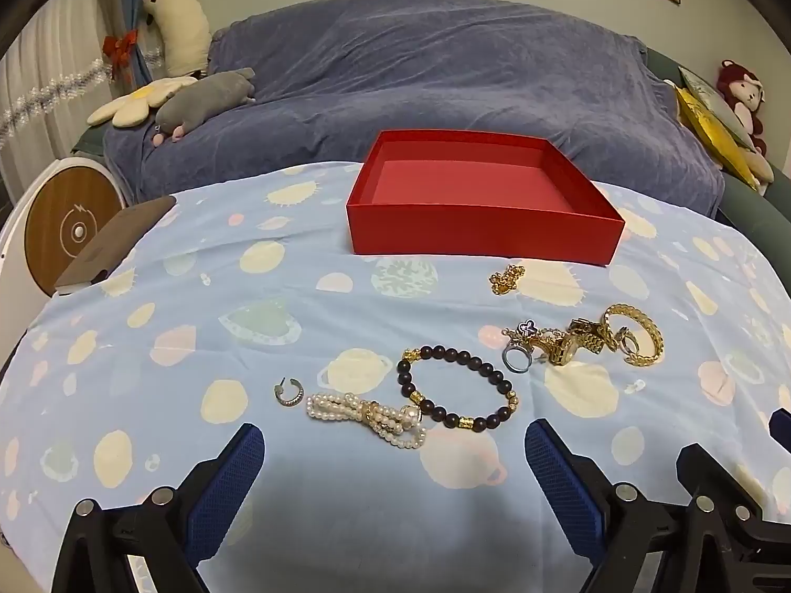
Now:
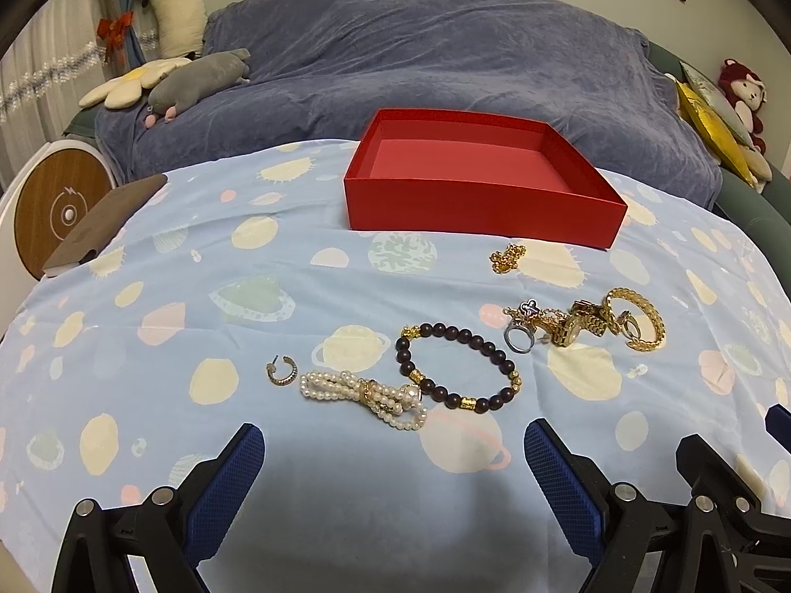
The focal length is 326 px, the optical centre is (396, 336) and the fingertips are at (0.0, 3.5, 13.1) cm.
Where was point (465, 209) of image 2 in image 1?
[464, 232]
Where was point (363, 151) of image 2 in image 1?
[365, 175]
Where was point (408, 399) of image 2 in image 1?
[408, 420]
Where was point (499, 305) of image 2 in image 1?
[498, 327]
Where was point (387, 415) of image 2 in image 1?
[389, 434]
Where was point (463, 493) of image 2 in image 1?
[462, 506]
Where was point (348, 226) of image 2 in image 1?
[352, 251]
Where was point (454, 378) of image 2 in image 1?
[453, 399]
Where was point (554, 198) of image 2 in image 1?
[552, 218]
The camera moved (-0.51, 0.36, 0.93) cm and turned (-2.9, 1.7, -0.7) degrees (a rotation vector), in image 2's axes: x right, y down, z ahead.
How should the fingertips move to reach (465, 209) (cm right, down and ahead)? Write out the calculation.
In image 1: (464, 232)
Lens distortion: small
With the camera's turn undone = (464, 232) rotated by (2.9, -1.7, 0.7) degrees = (456, 215)
Shift in x = 456 − 465 = -9 px, too small to triangulate
Estimated depth ≈ 23.6 cm
Right of the camera ≈ 5.3 cm
Down from the camera ≈ -9.9 cm
From the fingertips = (right, down, depth) − fingertips = (5.3, -9.9, 23.6) − (0.0, 3.5, 13.1) = (5.3, -13.4, 10.5) cm
Between the fingers? no
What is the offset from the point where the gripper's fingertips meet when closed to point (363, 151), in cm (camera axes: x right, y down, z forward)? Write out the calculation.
In image 1: (365, 175)
Lens distortion: too large to triangulate
Estimated depth ≈ 28.3 cm
Right of the camera ≈ -3.3 cm
Down from the camera ≈ -18.3 cm
From the fingertips = (right, down, depth) − fingertips = (-3.3, -18.3, 28.3) − (0.0, 3.5, 13.1) = (-3.3, -21.8, 15.2) cm
Between the fingers? no
